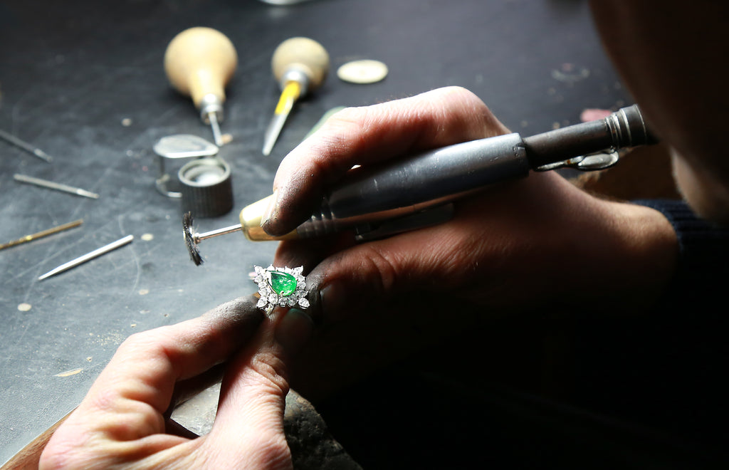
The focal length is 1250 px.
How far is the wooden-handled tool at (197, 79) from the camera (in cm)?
62.9
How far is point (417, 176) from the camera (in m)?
0.481
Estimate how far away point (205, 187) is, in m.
0.561
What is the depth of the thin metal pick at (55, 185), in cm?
57.6
